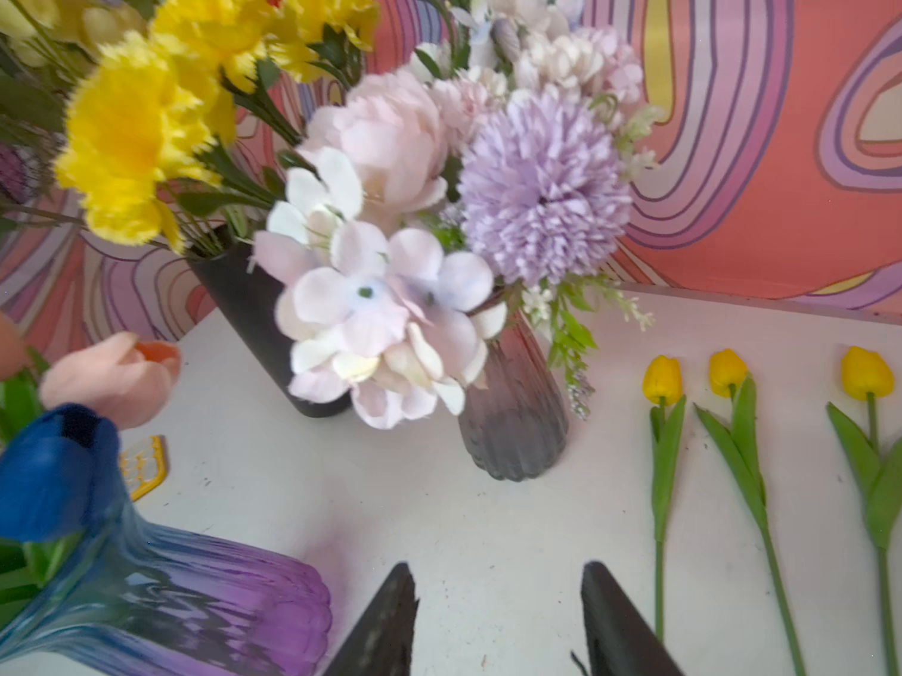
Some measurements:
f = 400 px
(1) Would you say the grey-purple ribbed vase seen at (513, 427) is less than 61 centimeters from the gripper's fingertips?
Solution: yes
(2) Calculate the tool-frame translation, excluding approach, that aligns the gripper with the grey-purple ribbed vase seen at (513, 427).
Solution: 1.2 centimeters right, 11.5 centimeters down
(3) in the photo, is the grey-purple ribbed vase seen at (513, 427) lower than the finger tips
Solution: no
